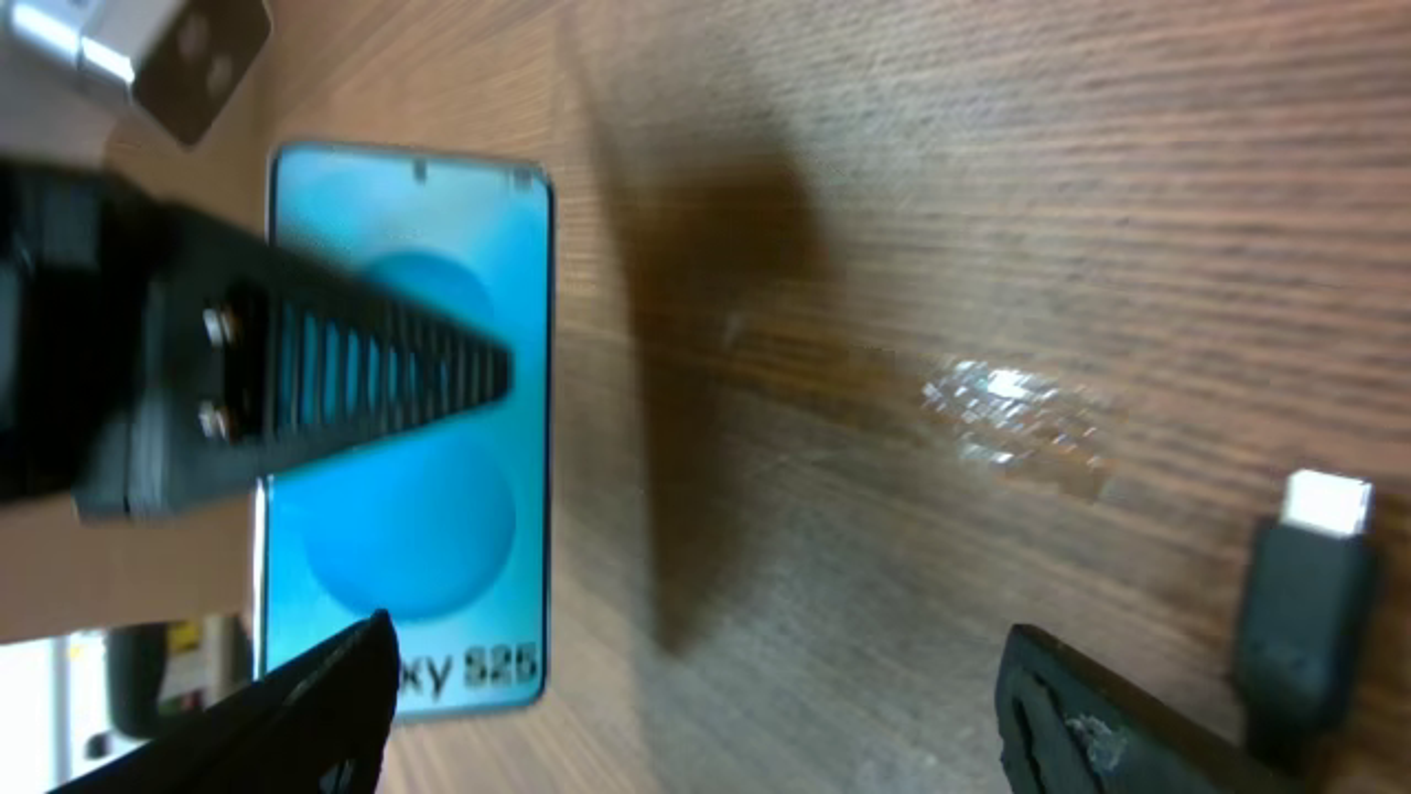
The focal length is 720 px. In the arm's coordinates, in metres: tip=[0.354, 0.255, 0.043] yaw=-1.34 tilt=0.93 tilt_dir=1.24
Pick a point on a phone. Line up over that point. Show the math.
Phone: at (400, 528)
Where the gripper would land: (927, 588)
Gap right in the picture: about -0.103 m
Gap up in the picture: about 0.004 m
Picture right, in the arm's axes = (cos(yaw), sin(yaw)) = (cos(-1.34), sin(-1.34)) = (0.229, -0.973)
Picture up, in the arm's axes = (-sin(yaw), cos(yaw)) = (0.973, 0.229)
Move = gap right * picture right + gap up * picture up = -0.103 * (0.229, -0.973) + 0.004 * (0.973, 0.229) = (-0.020, 0.101) m
Target = tip + move = (0.354, 0.255) + (-0.020, 0.101) = (0.334, 0.356) m
Distance to move = sqrt((-0.020)^2 + 0.101^2) = 0.103 m
Lined up to begin with (within 0.02 m)? 0.103 >= 0.02, so no
